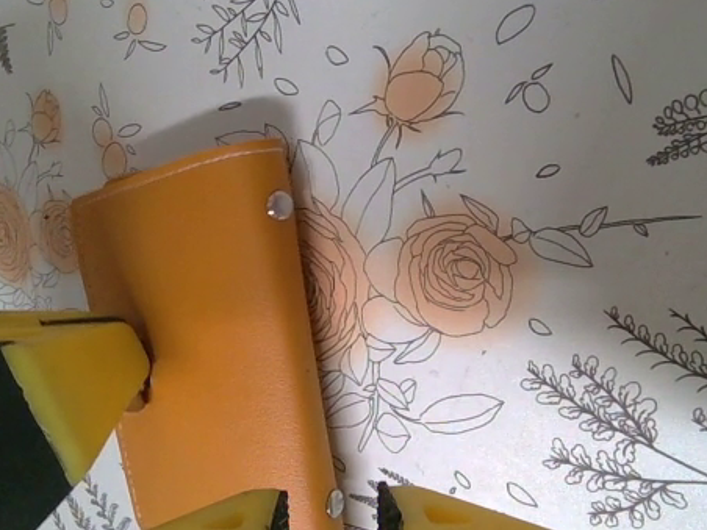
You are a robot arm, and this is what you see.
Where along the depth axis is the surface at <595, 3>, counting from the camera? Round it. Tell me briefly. 0.11 m.
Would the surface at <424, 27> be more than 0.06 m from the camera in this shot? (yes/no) Yes.
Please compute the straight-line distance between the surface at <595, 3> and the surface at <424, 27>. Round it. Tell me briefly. Roughly 0.03 m in a straight line.
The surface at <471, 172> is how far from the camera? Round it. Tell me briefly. Depth: 0.12 m.
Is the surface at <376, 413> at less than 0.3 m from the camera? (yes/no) Yes.
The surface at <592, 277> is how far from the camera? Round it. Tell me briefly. Its depth is about 0.11 m.
